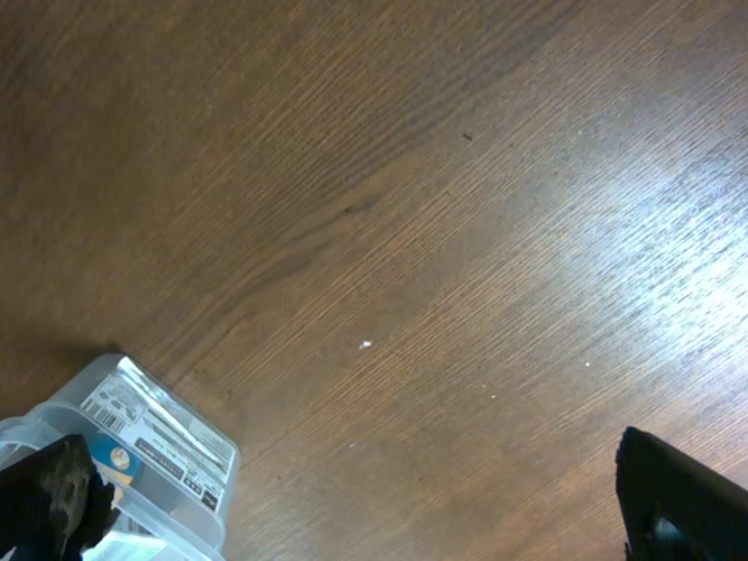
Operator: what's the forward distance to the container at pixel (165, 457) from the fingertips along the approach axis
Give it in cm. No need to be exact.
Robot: Roughly 13cm.
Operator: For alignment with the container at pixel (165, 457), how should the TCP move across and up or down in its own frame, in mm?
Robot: 92mm to the left, 128mm down.
